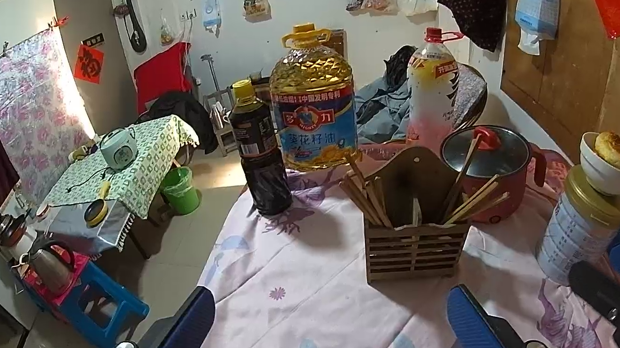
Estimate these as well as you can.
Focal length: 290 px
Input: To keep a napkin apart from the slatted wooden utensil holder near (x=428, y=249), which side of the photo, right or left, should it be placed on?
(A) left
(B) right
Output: A
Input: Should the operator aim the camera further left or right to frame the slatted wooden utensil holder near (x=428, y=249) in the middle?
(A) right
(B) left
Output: A
